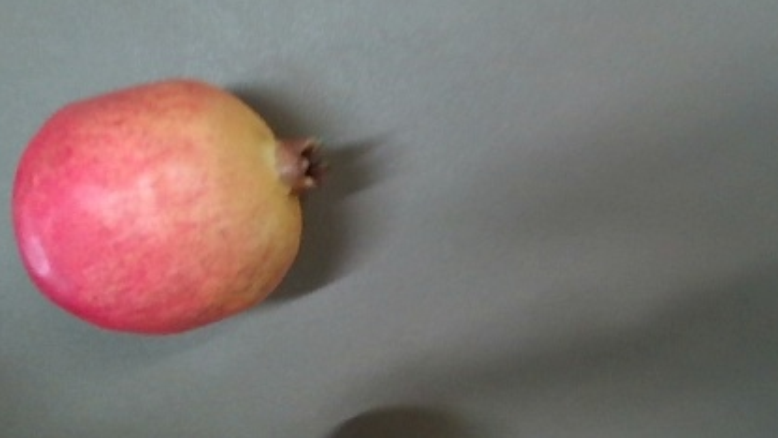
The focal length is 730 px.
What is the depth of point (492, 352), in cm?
25.7
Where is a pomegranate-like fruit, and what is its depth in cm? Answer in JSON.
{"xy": [159, 212], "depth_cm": 18.1}
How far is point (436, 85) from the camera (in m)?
0.242
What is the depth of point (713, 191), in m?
0.244
